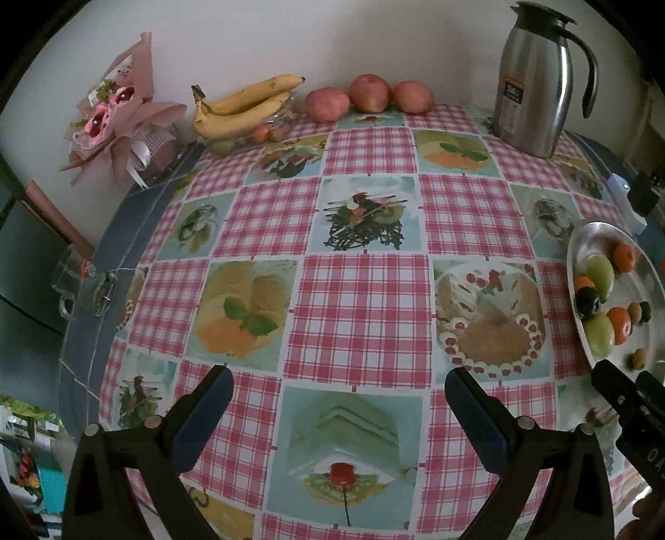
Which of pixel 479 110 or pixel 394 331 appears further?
pixel 479 110

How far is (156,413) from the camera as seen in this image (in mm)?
207

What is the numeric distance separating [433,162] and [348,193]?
0.127 m

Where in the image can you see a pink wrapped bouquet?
[121, 124]

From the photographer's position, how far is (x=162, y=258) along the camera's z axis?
0.311 metres

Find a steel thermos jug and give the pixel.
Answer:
(536,79)

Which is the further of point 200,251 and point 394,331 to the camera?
point 200,251

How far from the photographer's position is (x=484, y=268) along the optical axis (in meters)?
0.219

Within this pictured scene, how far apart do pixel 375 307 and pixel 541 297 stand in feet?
0.563

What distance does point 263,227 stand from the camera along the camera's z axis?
29.3cm

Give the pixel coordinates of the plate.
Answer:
(589,232)

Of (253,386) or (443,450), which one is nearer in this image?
(443,450)

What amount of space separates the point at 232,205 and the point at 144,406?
11.43 inches

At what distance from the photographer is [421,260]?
0.235m

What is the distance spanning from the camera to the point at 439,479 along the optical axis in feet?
0.480

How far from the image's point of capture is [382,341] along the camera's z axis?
0.687 ft

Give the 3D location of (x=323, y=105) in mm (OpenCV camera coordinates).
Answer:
(-23, -319, 352)

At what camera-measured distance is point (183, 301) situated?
26.9 cm

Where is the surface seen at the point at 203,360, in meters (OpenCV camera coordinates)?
(-0.137, 0.070, 0.230)

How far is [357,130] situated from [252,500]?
1.631 feet
